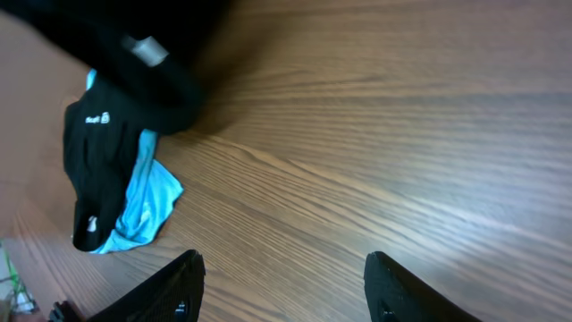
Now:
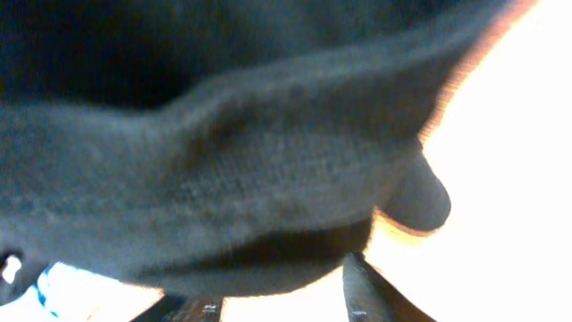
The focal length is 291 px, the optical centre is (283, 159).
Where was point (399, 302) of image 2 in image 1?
on the gripper
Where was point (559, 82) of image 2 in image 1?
out of view
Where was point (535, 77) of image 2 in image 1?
out of view
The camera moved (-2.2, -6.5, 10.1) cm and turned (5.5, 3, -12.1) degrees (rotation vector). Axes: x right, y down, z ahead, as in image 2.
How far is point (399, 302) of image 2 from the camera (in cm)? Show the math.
Same point in image 1: it moves with the camera, so can't triangulate
Depth by eye ≈ 6.0 cm
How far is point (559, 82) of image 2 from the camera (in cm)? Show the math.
Same point in image 1: out of view, so can't triangulate
Depth by eye ≈ 23.7 cm
